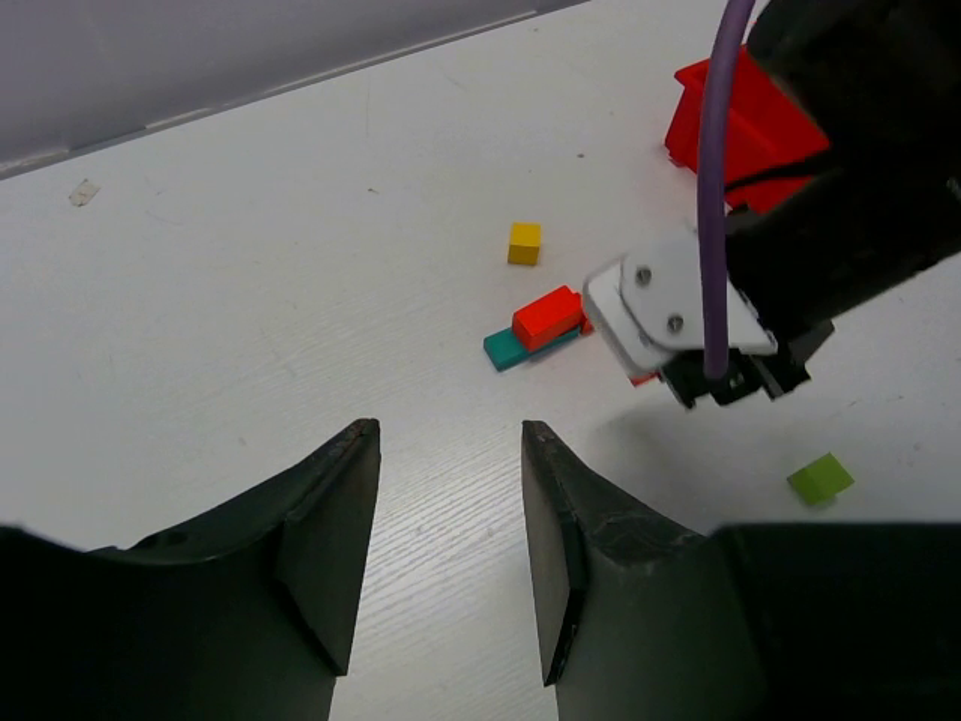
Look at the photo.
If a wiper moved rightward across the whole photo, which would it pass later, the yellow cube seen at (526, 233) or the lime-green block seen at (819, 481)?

the lime-green block

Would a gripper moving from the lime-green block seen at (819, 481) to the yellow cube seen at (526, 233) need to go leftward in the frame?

yes

